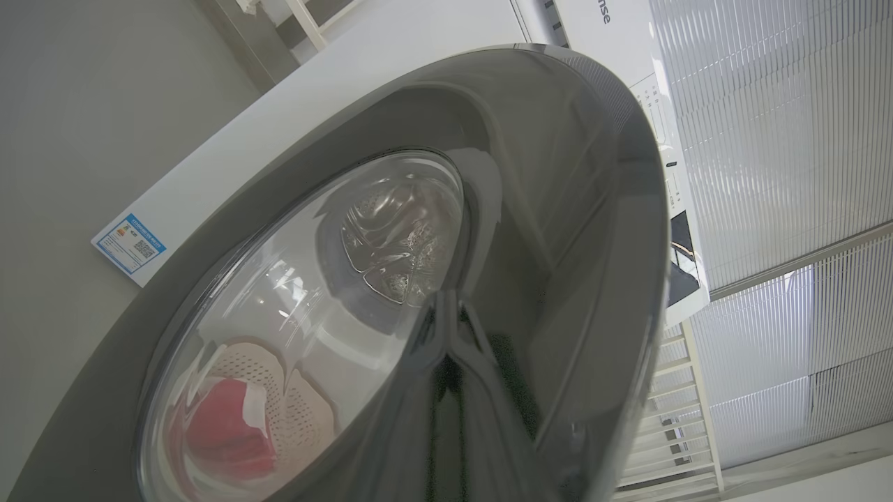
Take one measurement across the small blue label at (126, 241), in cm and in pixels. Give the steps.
Physical size ≈ 6.8 cm
Opposite edges: (113, 228), (147, 262)
Size in pixels = √((147 - 113)² + (262 - 228)²) = 48 px
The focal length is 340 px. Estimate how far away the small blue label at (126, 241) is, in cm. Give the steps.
Depth = focal length · physical size / size in pixels = 340 · 6.8 / 48 = 48.2 cm
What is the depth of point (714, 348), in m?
1.989
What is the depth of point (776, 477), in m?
2.371
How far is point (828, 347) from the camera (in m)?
1.951
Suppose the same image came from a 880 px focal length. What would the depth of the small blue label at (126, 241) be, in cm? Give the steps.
Depth = focal length · physical size / size in pixels = 880 · 6.8 / 48 = 124.7 cm
